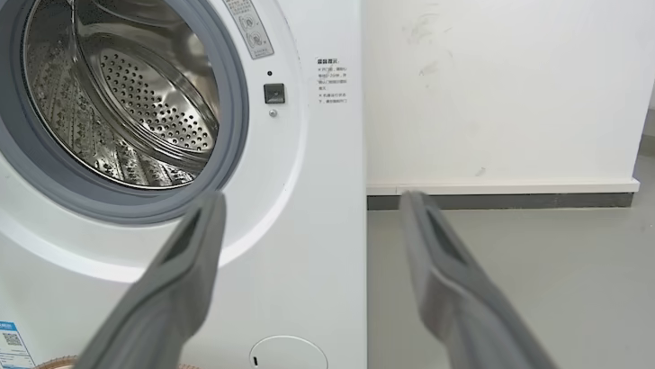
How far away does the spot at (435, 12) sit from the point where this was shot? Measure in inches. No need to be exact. 39 inches.
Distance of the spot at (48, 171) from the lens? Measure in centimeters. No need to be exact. 57 centimeters.
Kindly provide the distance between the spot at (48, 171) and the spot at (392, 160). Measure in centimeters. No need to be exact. 78 centimeters.
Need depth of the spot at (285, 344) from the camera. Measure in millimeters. 630 millimeters.
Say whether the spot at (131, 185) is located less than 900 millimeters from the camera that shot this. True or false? True.
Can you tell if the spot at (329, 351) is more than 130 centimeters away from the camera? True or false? False.
